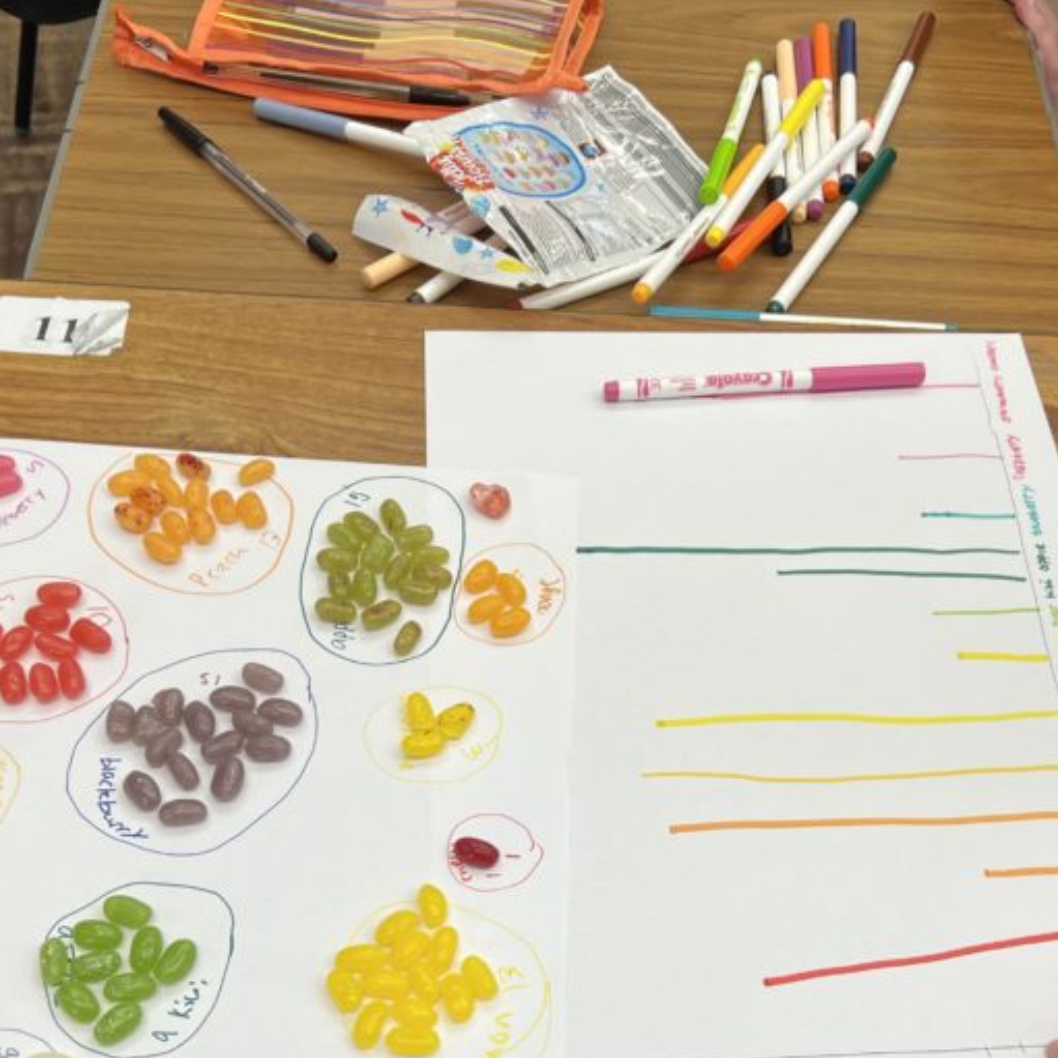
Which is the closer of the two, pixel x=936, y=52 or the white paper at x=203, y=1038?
white paper at x=203, y=1038
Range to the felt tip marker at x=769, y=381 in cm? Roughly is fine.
82
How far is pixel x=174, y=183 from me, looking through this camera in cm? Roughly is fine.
88
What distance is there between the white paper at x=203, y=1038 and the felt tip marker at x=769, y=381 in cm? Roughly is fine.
41
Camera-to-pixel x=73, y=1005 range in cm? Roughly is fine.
62
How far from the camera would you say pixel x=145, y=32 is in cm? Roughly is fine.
93
